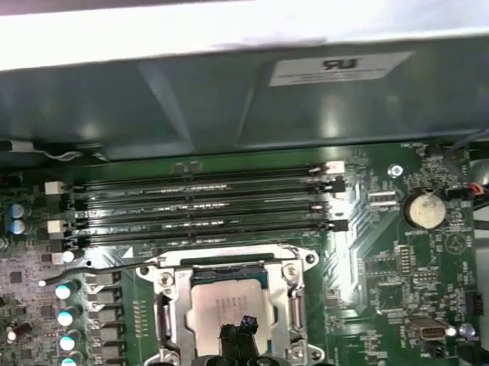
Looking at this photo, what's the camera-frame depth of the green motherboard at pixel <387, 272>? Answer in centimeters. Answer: 19.5 cm
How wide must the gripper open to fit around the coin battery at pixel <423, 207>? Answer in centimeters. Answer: 2.3 cm
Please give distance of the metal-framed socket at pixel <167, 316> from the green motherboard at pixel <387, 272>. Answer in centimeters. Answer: 12.9 cm
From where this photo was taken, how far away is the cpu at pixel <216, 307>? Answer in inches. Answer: 7.3 in
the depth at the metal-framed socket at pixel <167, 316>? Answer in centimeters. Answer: 19.0 cm
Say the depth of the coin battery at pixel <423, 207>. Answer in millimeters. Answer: 188 mm
